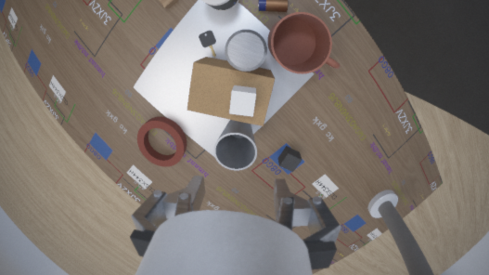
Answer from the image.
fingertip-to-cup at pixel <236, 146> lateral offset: left by 3 cm
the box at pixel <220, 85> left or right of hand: left
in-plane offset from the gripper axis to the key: left by 8 cm, up by 9 cm
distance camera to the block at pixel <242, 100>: 30 cm
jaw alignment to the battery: right by 4 cm, up by 15 cm
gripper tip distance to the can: 18 cm
